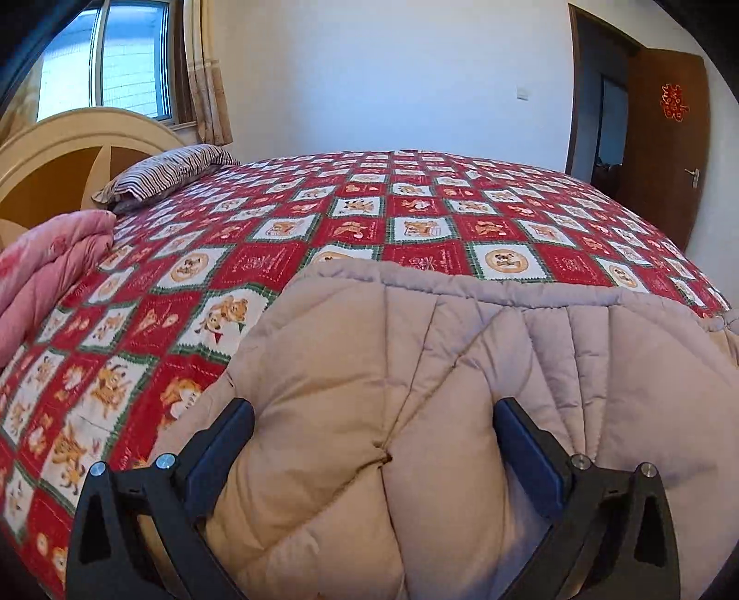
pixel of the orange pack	Not in frame
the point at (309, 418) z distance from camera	9.5 cm
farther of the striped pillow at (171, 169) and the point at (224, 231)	The striped pillow at (171, 169)
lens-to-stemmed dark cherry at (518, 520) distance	Can't see any stemmed dark cherry
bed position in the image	(416, 217)
